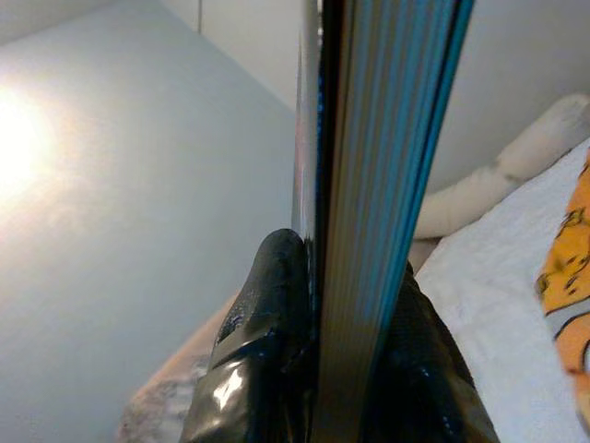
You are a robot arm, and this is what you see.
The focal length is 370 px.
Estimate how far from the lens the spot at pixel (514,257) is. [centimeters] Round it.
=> 82
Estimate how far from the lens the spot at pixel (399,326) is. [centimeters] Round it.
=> 6
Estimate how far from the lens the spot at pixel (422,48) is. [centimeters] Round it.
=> 5
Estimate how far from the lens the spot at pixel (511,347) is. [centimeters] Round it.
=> 58
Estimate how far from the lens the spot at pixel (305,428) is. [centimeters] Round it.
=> 6
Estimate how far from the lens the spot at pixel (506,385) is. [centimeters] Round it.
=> 53
